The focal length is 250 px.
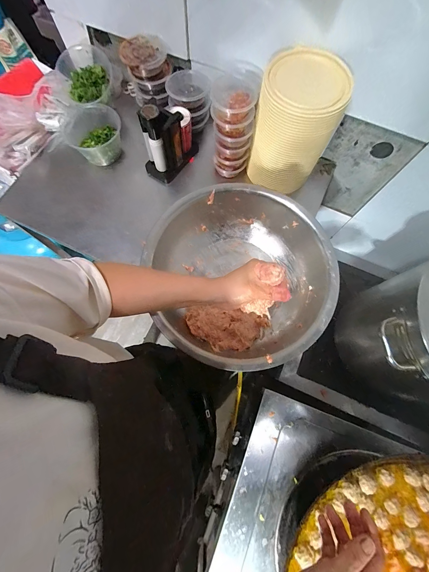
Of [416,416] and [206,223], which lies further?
[416,416]

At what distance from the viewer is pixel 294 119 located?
479 mm

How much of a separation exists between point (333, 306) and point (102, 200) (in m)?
0.600

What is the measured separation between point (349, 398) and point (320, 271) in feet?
1.953

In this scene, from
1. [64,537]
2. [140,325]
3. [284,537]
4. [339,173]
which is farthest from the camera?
[140,325]

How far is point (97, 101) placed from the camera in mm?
622

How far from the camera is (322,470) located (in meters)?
0.565

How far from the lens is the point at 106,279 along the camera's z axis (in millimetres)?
346

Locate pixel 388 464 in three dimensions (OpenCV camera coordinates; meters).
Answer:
(0.309, 0.318, 0.439)

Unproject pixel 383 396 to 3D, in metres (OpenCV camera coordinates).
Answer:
(0.536, 0.351, 0.785)

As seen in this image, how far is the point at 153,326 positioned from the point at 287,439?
844 millimetres

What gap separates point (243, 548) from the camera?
516mm

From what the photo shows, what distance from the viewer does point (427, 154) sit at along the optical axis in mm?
569

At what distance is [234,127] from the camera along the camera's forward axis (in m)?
0.515

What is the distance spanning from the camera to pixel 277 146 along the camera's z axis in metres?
0.540

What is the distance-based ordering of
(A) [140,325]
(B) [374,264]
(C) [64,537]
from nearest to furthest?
(C) [64,537]
(B) [374,264]
(A) [140,325]

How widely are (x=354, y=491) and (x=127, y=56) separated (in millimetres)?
987

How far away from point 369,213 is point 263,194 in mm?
468

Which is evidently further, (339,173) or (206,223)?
(339,173)

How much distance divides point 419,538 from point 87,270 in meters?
0.673

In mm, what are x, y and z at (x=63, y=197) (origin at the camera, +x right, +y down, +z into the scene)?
(-397, -233, 649)

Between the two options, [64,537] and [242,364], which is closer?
[64,537]

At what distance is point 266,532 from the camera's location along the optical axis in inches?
20.74
